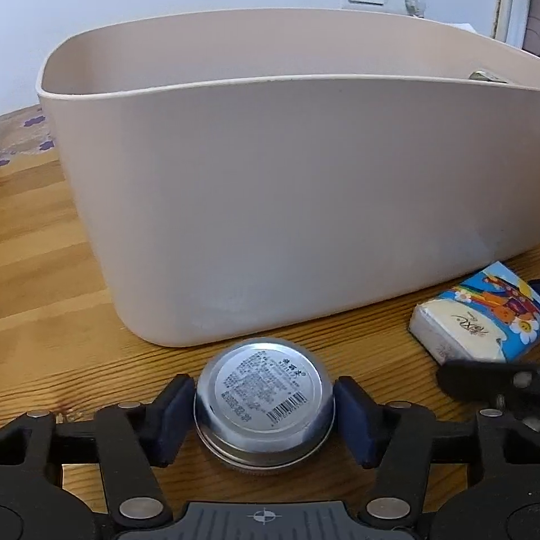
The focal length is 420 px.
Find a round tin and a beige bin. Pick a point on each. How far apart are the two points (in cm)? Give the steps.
Round tin: pixel (264, 408), depth ≈ 13.2 cm
Beige bin: pixel (261, 170), depth ≈ 11.6 cm
Gap in the image plane ≈ 7.2 cm
Depth gap = 13.2 - 11.6 = 1.6 cm
Total distance = √(gap in the image plane² + depth gap²) = √(7.2² + 1.6²) = 7.4 cm
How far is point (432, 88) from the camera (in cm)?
10.8
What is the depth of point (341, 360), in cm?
18.0
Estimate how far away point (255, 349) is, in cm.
14.7
